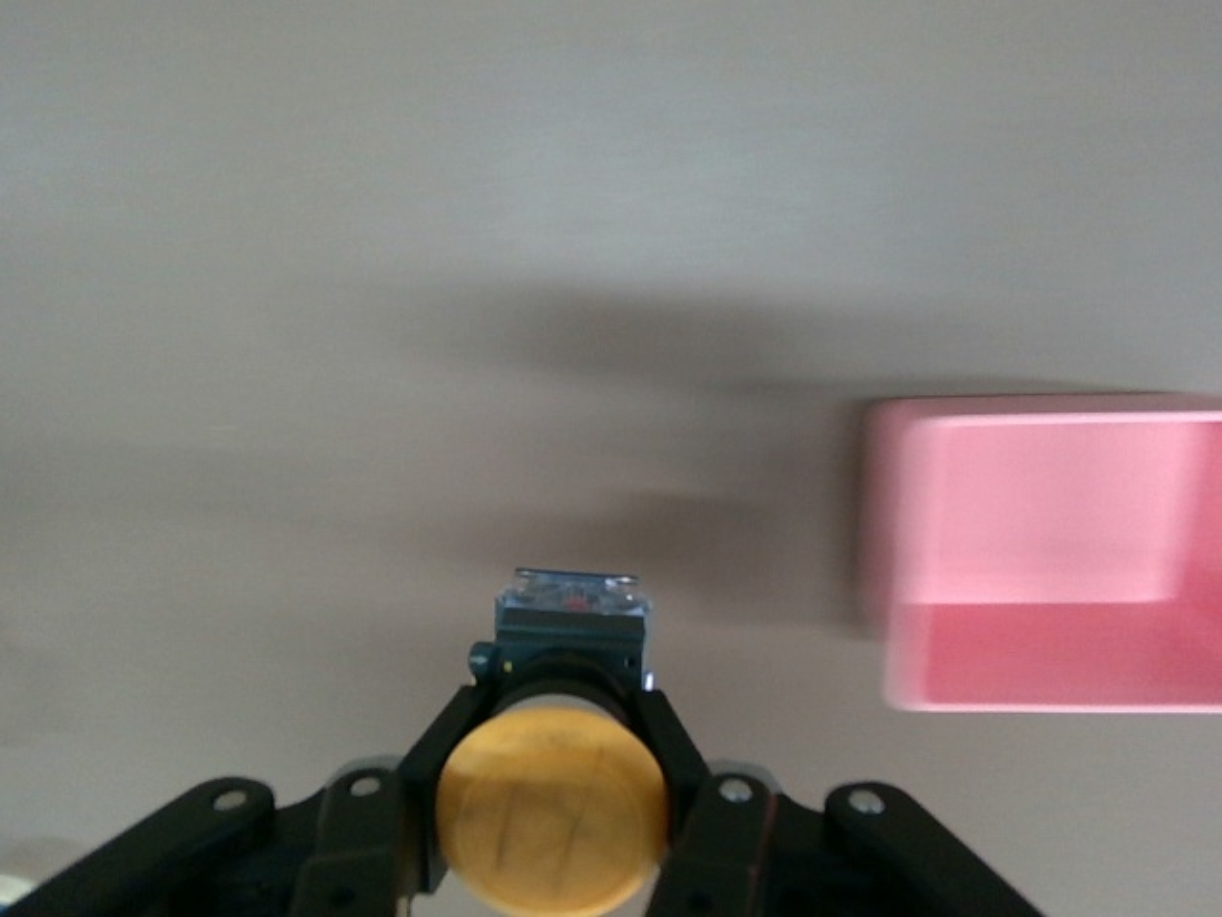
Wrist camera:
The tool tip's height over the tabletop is 16.6 cm.
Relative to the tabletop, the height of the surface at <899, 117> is 0.0 cm.
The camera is 30.8 cm above the tabletop.
